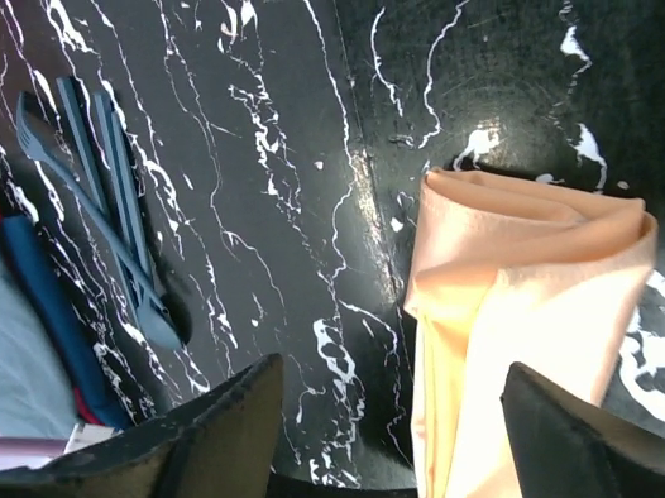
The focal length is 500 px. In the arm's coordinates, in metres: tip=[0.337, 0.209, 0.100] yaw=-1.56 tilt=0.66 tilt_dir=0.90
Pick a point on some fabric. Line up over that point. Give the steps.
Fabric: pixel (530, 271)
Going straight down, the gripper lands at: (468, 296)
Gap right in the picture ≈ 0.024 m
Gap up in the picture ≈ 0.017 m
Picture right, in the arm's axes = (cos(yaw), sin(yaw)) = (cos(-1.56), sin(-1.56)) = (0.011, -1.000)
Picture up, in the arm's axes = (-sin(yaw), cos(yaw)) = (1.000, 0.011)
Move = gap right * picture right + gap up * picture up = 0.024 * (0.011, -1.000) + 0.017 * (1.000, 0.011) = (0.017, -0.024) m
Goal = tip + move = (0.337, 0.209) + (0.017, -0.024) = (0.354, 0.185) m
Distance to move = sqrt(0.017^2 + (-0.024)^2) = 0.029 m
Already lined up (within 0.02 m)? 0.029 >= 0.02, so no
